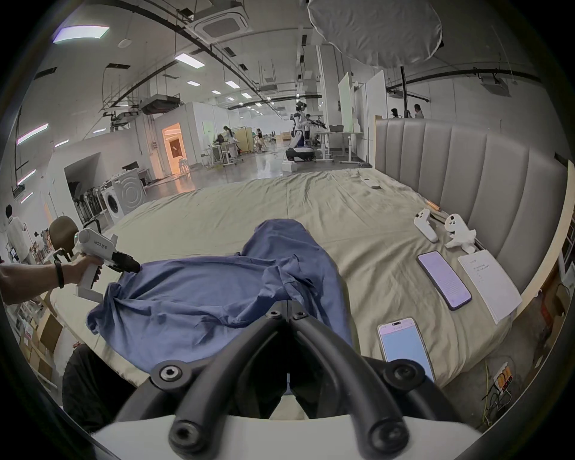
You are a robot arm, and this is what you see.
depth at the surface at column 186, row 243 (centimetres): 50
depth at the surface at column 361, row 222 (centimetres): 49
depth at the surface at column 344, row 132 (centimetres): 317
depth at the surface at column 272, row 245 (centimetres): 43
